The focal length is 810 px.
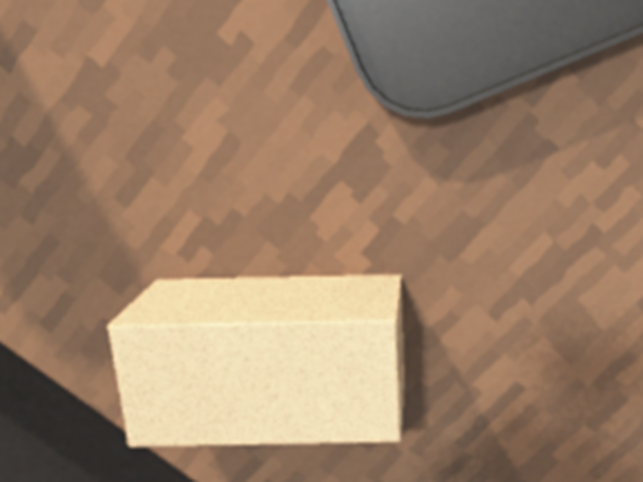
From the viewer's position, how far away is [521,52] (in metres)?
0.395

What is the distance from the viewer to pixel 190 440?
388mm

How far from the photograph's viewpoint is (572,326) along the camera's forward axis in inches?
16.79

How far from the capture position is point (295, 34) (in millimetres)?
410

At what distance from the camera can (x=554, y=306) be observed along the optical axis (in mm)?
425
